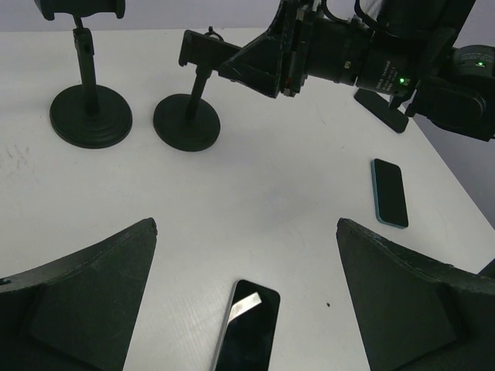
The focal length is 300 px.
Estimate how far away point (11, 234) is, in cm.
35.8
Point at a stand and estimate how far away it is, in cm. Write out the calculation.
Position in the image: (186, 123)
Endpoints: (154, 115), (212, 106)
Apparent size = sqrt((212 - 154)**2 + (115 - 106)**2) = 59 px
Real size ~ 10.1 cm
Depth = focal length * real size / apparent size = 300 * 10.1 / 59 = 51.4 cm
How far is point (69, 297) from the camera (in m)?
0.079
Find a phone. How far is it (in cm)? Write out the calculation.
Position in the image: (248, 331)
Endpoints: (223, 324), (273, 336)
Apparent size = sqrt((273 - 223)**2 + (336 - 324)**2) = 51 px
Real size ~ 7.0 cm
Depth = focal length * real size / apparent size = 300 * 7.0 / 51 = 41.2 cm
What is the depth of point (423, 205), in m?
0.634
